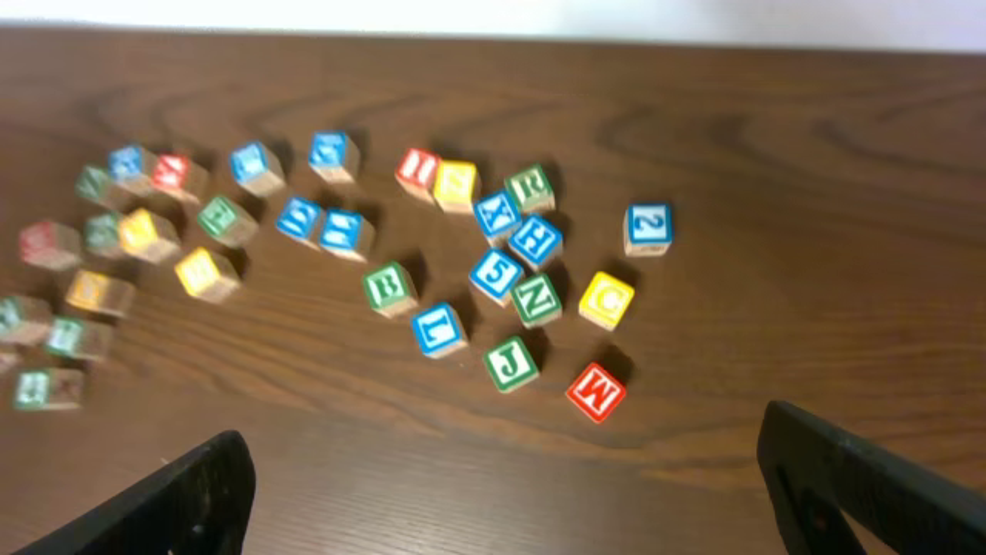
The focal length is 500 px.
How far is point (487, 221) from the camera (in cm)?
38.1
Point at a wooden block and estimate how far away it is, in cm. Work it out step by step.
Pixel: (607, 298)
Opposite edges: (594, 321), (617, 279)
Apparent size = sqrt((617 - 594)**2 + (321 - 279)**2) = 48 px
Physical size ~ 3.4 cm
Depth = focal length * physical size / apparent size = 500 * 3.4 / 48 = 35.4 cm
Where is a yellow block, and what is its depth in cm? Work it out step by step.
Pixel: (196, 270)
Opposite edges: (182, 283), (213, 260)
Apparent size = sqrt((213 - 182)**2 + (283 - 260)**2) = 39 px
Physical size ~ 3.3 cm
Depth = focal length * physical size / apparent size = 500 * 3.3 / 39 = 42.3 cm
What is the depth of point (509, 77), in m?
0.445
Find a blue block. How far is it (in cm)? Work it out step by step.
Pixel: (299, 216)
Opposite edges: (290, 236), (308, 200)
Apparent size = sqrt((308 - 290)**2 + (236 - 200)**2) = 40 px
Physical size ~ 3.3 cm
Depth = focal length * physical size / apparent size = 500 * 3.3 / 40 = 41.2 cm
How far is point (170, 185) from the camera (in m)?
0.440
